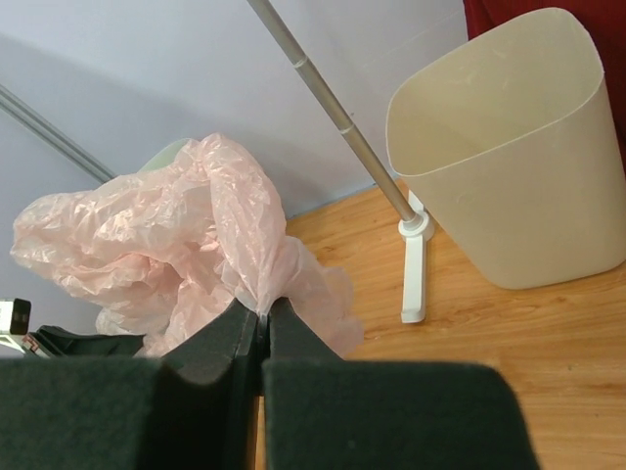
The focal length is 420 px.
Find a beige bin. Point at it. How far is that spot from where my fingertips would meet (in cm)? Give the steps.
Where the fingertips would meet: at (264, 288), depth ≈ 14.9 cm
Beige bin: at (546, 195), depth ≈ 41.1 cm
Forward = object depth − fingertip depth = 41.1 − 14.9 = 26.2 cm
Right of the fingertips ≈ 26.7 cm
Down from the fingertips ≈ -5.6 cm
Distance = √(forward² + right² + down²) = √(26.2² + 26.7² + (-5.6)²) = 37.8 cm
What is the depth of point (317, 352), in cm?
8.3
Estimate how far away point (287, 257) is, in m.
0.13
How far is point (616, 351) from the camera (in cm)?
45.5
